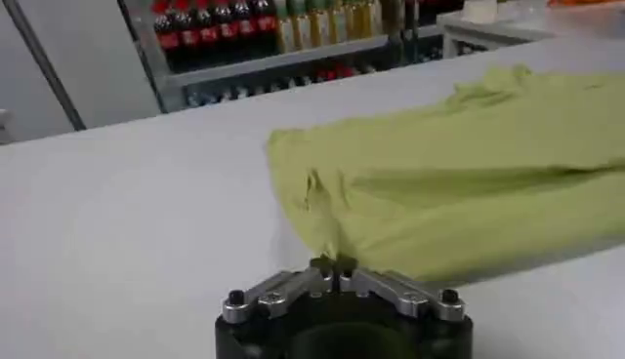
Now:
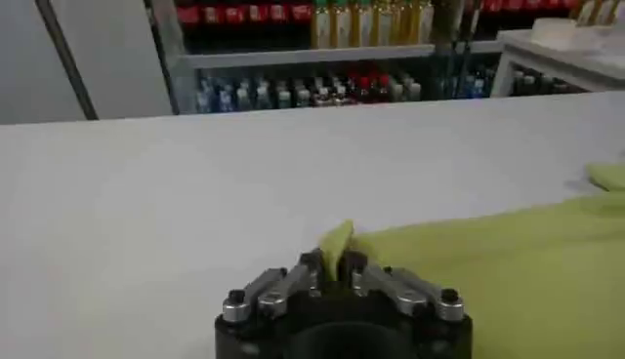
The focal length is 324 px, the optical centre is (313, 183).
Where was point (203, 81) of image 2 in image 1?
[190, 97]
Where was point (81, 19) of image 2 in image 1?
[73, 60]
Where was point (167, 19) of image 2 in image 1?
[151, 47]
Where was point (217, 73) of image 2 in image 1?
[201, 89]
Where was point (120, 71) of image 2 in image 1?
[113, 102]
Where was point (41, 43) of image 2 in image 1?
[39, 86]
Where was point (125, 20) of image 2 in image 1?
[112, 55]
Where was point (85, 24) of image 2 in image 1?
[77, 64]
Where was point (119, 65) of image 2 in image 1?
[112, 96]
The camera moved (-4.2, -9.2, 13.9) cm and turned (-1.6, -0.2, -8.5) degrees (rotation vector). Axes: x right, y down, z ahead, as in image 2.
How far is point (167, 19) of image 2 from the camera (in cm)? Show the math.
In image 1: (151, 47)
Lens distortion: small
With the camera's turn undone = (151, 47) rotated by (1.6, 0.2, 8.5) degrees = (173, 14)
Disparity in x = 173 - 167 = 6 px, too small to triangulate
Depth ≈ 102.1 cm
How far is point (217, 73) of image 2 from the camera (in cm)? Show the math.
In image 1: (201, 89)
Lens distortion: small
With the camera's turn undone = (201, 89) rotated by (1.6, 0.2, 8.5) degrees = (217, 64)
Disparity in y = 64 - 73 = -9 px, too small to triangulate
Depth ≈ 116.2 cm
